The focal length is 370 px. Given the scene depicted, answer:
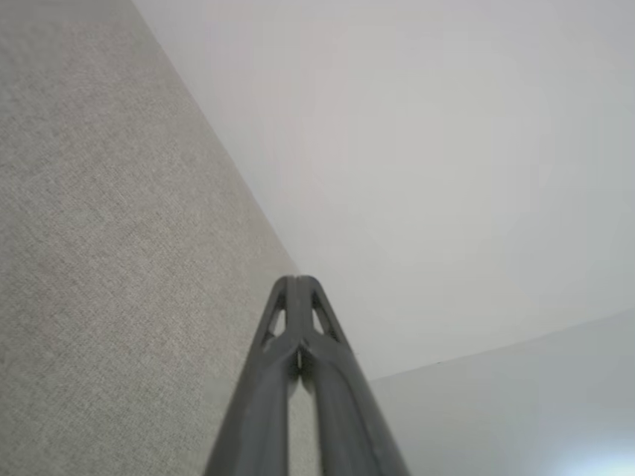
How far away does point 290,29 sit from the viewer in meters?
0.511

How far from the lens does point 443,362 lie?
2.852 feet

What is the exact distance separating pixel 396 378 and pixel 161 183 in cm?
81.3

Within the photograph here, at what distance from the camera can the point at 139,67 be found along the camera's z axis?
1.028 ft

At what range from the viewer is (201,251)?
11.34 inches

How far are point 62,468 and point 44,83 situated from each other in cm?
20.7

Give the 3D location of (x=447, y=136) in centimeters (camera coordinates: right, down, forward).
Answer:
(19.8, -15.5, 56.5)

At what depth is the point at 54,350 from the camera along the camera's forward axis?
15.9 centimetres

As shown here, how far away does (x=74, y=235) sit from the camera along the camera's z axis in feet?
0.617

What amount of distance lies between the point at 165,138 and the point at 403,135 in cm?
38.6

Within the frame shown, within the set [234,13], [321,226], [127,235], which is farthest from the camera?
[321,226]

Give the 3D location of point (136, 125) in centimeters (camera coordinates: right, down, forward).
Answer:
(-14.0, -8.8, 27.5)

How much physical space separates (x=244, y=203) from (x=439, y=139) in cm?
33.5

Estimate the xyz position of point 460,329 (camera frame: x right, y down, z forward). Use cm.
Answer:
(30.8, 19.6, 80.5)

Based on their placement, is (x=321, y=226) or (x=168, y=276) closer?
(x=168, y=276)

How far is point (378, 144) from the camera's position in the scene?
1.936 feet

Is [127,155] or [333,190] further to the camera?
[333,190]

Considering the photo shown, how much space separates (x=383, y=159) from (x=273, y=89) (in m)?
0.208

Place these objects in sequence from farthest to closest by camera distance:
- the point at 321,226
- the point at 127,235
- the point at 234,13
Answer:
the point at 321,226 > the point at 234,13 > the point at 127,235

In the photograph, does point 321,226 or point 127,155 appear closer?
point 127,155

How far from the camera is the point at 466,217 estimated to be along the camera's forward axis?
64.2 cm

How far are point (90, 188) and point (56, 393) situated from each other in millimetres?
113

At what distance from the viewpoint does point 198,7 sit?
504 mm
